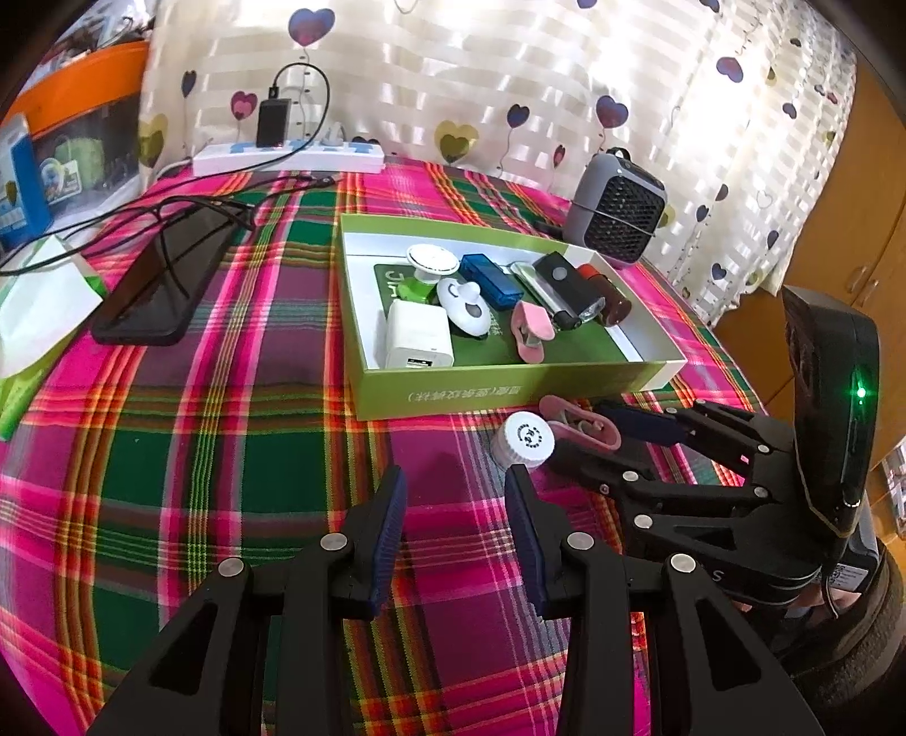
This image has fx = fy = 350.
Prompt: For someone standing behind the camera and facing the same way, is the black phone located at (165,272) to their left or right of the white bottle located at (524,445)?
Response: left

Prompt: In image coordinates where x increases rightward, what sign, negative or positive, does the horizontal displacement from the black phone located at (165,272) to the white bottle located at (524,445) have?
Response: positive

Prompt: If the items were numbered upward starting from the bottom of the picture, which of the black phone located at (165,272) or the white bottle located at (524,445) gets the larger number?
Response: the black phone

